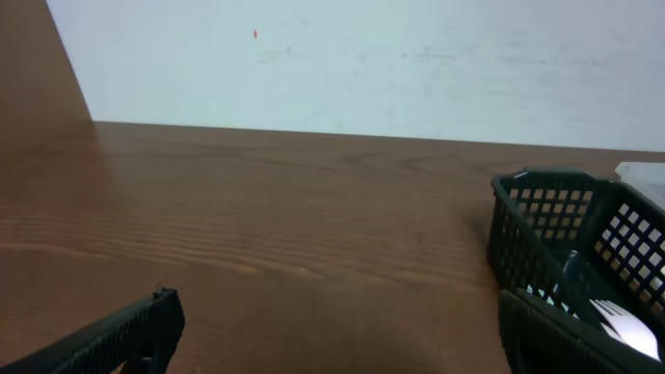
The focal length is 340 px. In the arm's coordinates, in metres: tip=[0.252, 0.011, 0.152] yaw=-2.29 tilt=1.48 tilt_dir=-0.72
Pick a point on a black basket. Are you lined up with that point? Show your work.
Black basket: at (551, 222)
Where the gripper would land, going straight down: below the picture
Gap right in the picture ≈ 0.230 m
Gap up in the picture ≈ 0.216 m
Picture right, in the arm's axes = (cos(yaw), sin(yaw)) = (cos(-2.29), sin(-2.29)) = (-0.659, -0.752)
Picture up, in the arm's axes = (-sin(yaw), cos(yaw)) = (0.752, -0.659)
Move = gap right * picture right + gap up * picture up = 0.230 * (-0.659, -0.752) + 0.216 * (0.752, -0.659) = (0.011, -0.315) m
Target = tip + move = (0.252, 0.011) + (0.011, -0.315) = (0.263, -0.304) m
Length of the move = sqrt(0.011^2 + (-0.315)^2) = 0.315 m
Lined up (within 0.02 m)? 0.315 >= 0.02, so no
